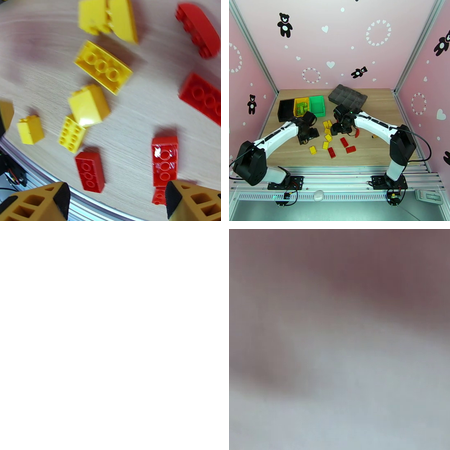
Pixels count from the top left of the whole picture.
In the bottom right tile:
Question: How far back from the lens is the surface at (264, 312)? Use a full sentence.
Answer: Seen from the camera, the surface at (264, 312) lies at a depth of 13.4 cm.

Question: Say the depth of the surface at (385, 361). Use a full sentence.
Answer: The surface at (385, 361) sits 13.8 cm from the camera.

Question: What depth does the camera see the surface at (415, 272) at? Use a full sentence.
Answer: The surface at (415, 272) lies at roughly 13.0 cm from the camera.

